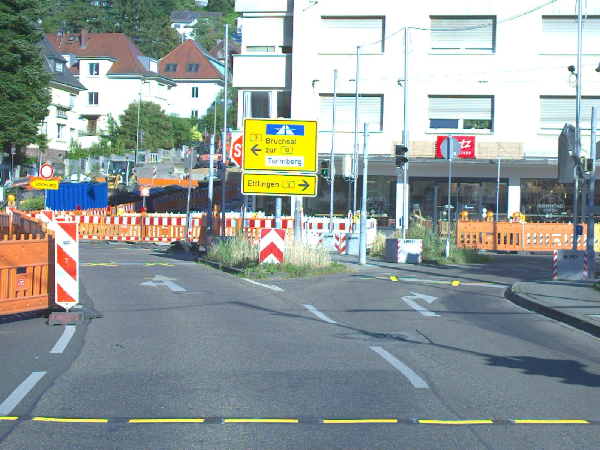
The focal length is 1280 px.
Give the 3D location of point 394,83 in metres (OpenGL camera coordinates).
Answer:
(3.61, 5.36, -49.08)

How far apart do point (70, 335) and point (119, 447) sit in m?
6.85

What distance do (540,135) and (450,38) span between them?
5.05 m

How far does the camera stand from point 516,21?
1896 inches

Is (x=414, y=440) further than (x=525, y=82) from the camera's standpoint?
No

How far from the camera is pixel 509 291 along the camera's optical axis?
23.6 meters

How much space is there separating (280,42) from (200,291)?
2997 cm

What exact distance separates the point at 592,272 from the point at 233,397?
17.3 meters

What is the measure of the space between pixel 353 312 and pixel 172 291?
174 inches

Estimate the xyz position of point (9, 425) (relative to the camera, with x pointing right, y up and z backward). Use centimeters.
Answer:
(-198, -136, -879)

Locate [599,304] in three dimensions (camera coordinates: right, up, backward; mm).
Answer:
(4477, -1186, -19155)

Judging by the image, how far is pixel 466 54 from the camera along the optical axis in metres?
48.5

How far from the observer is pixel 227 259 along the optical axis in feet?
101

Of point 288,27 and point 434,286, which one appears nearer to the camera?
point 434,286

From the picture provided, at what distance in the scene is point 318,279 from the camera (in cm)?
2626

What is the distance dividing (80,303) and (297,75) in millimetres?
34589

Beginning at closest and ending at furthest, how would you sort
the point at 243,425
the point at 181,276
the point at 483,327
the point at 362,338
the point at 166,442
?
the point at 166,442 < the point at 243,425 < the point at 362,338 < the point at 483,327 < the point at 181,276

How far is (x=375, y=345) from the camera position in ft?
46.3

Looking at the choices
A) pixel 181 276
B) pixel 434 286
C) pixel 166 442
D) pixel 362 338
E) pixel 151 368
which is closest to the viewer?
pixel 166 442

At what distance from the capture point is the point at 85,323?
16.1 meters

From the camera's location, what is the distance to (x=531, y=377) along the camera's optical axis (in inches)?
456

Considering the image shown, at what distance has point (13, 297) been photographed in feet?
51.8

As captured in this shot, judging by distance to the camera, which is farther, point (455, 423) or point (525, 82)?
point (525, 82)
